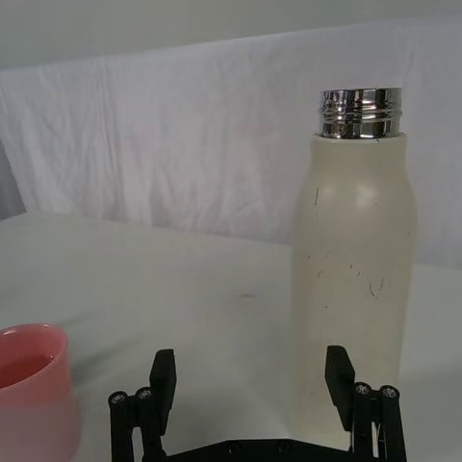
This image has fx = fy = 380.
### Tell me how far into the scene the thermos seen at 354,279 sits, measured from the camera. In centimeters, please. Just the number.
17.1

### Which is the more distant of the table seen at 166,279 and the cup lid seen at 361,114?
table

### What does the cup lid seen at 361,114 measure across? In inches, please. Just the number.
0.8

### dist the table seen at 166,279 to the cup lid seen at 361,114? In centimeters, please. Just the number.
40.5

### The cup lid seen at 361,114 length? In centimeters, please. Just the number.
3.4

